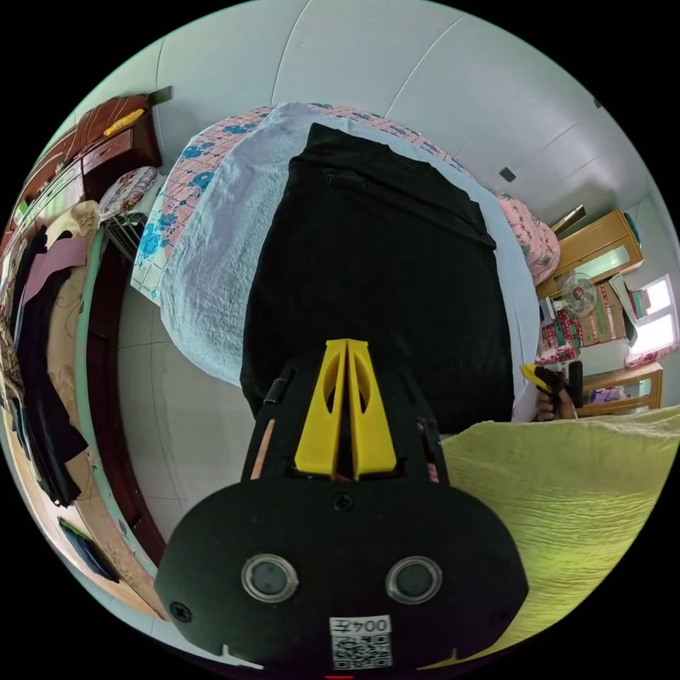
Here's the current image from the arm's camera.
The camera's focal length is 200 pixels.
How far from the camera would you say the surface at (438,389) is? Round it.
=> 44 centimetres
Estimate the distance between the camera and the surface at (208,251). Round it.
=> 33 centimetres
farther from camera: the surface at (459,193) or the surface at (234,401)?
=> the surface at (234,401)
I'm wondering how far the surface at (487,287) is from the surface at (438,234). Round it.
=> 26 centimetres
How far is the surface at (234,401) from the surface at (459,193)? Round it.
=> 182 centimetres
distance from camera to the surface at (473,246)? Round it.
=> 61 centimetres
